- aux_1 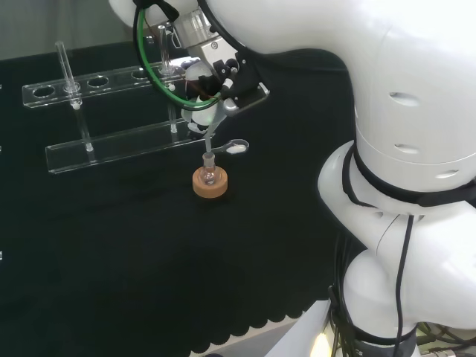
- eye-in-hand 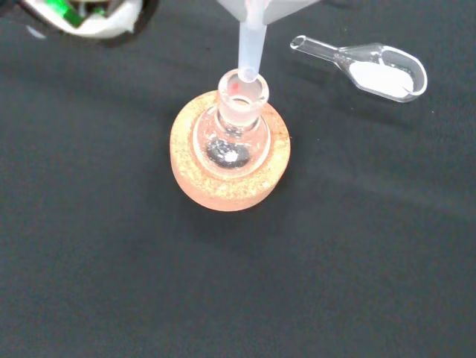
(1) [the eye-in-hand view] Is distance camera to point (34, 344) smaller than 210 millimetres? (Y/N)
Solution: N
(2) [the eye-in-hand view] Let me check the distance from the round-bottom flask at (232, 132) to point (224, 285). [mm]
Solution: 100 millimetres
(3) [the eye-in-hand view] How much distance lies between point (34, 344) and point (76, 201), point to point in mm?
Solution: 89 millimetres
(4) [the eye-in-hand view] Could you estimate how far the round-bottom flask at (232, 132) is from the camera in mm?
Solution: 268 millimetres
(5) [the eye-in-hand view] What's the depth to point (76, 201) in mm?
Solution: 300 millimetres
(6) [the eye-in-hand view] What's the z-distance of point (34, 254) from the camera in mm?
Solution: 286 millimetres
